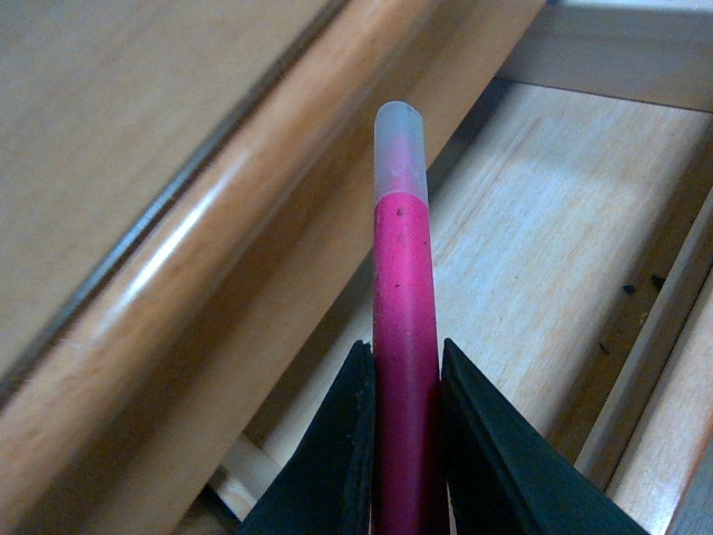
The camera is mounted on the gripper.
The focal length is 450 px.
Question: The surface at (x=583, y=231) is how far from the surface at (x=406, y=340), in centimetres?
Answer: about 22.3 centimeters

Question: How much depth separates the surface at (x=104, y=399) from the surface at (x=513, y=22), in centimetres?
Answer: about 11.0 centimeters

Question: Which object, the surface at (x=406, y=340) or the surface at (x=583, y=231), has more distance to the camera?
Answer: the surface at (x=583, y=231)

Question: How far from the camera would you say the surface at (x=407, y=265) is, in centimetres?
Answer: about 10.4 centimeters

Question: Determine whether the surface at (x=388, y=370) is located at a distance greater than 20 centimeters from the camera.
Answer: no

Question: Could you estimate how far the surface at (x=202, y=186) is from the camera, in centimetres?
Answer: about 10.1 centimeters

